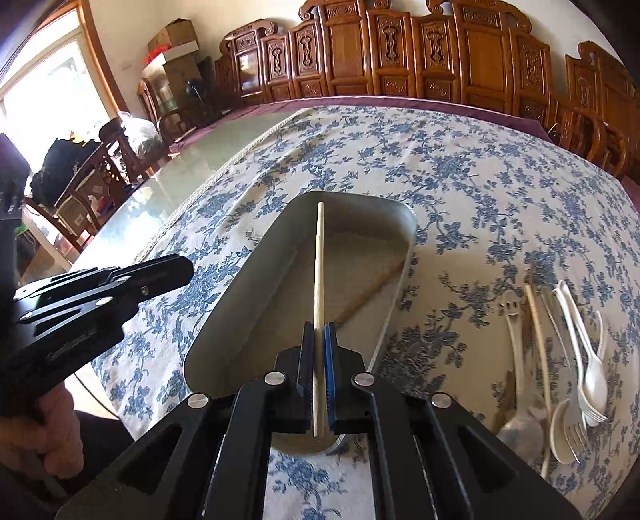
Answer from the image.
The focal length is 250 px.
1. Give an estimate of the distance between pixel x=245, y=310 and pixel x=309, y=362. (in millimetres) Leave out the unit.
129
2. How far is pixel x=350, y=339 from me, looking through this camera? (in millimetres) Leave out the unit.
195
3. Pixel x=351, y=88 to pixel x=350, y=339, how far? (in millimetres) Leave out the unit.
1339
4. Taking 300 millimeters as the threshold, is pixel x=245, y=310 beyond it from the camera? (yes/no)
No.
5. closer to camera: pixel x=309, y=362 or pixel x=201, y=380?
pixel x=309, y=362
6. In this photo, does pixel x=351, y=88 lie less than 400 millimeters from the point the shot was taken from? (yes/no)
No.
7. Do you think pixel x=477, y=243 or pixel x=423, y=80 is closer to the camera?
pixel x=477, y=243
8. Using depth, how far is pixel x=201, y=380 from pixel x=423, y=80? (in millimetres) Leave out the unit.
1342
